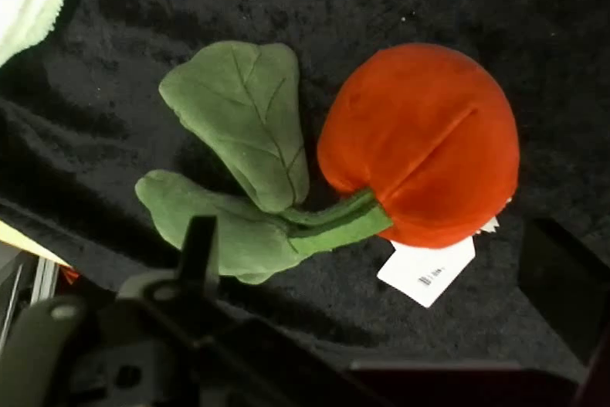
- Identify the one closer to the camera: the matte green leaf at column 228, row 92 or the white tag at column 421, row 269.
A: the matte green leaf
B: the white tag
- A
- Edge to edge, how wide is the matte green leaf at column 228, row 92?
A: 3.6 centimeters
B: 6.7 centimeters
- B
